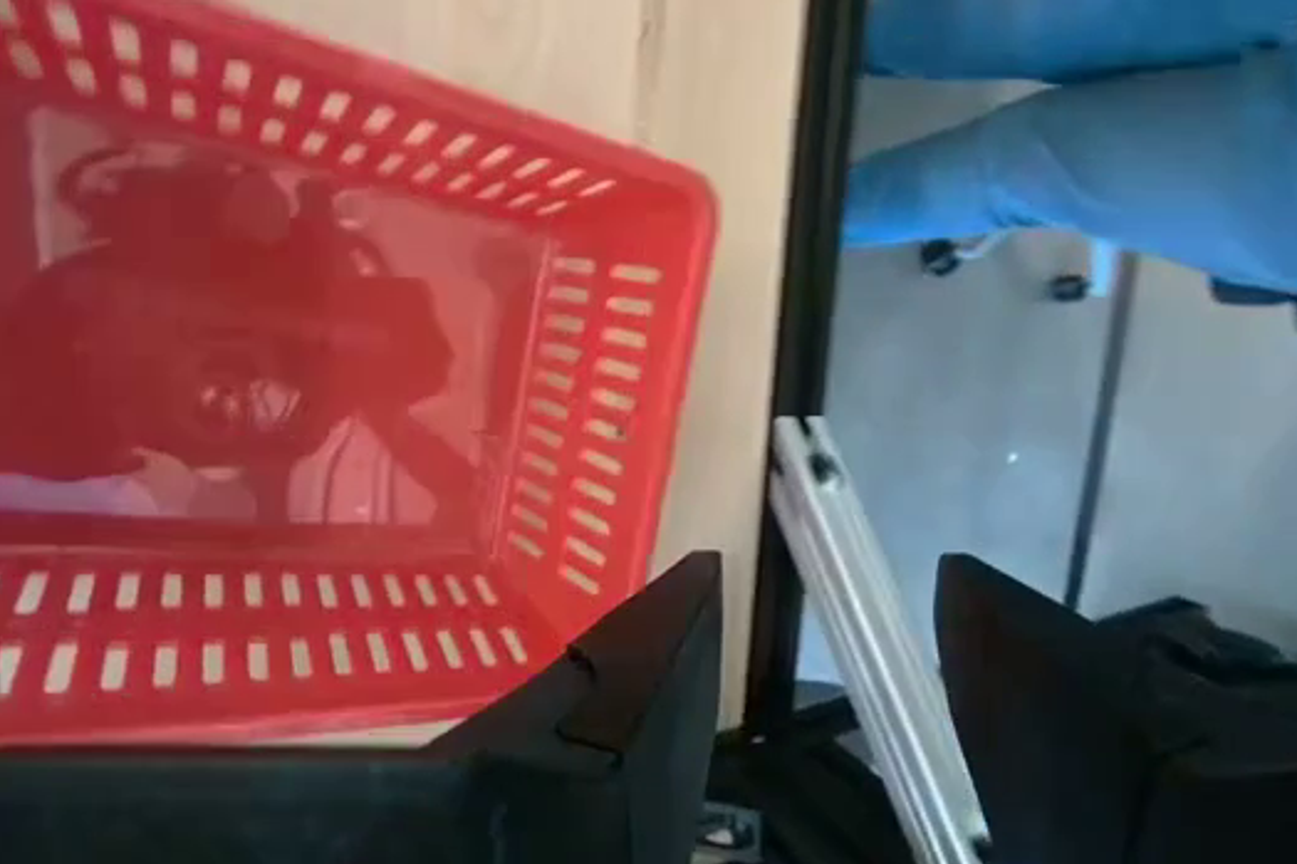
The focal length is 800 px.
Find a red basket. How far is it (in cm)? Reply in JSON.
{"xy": [337, 295], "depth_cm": 18.5}
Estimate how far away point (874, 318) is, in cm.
104.1
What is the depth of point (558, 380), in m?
0.205
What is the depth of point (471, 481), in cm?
21.2
